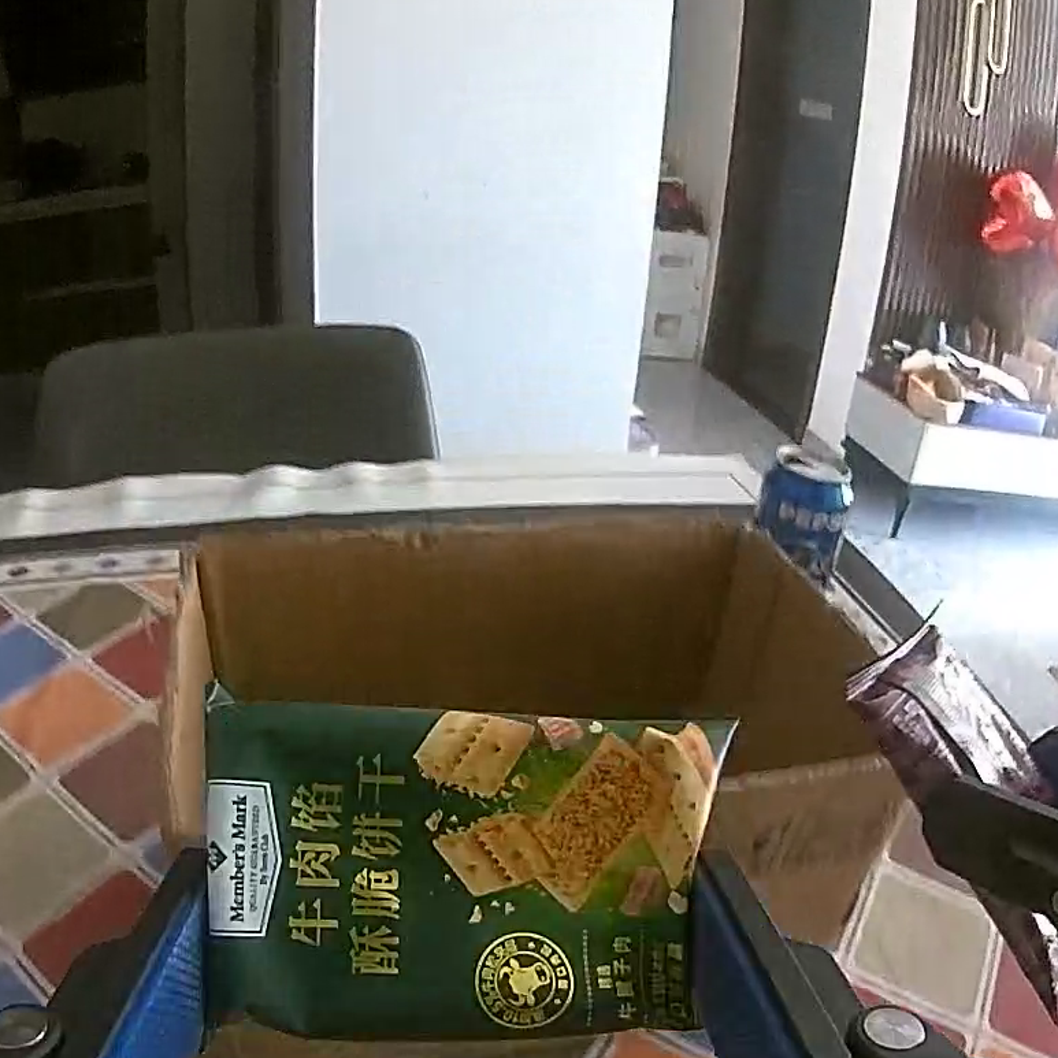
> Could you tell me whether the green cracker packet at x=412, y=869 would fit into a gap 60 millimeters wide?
yes
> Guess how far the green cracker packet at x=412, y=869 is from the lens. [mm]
It's roughly 109 millimeters from the lens.
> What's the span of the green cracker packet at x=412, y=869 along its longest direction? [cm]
Somewhere around 6.5 centimeters.
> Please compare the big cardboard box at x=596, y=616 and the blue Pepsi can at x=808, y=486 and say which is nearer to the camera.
the big cardboard box
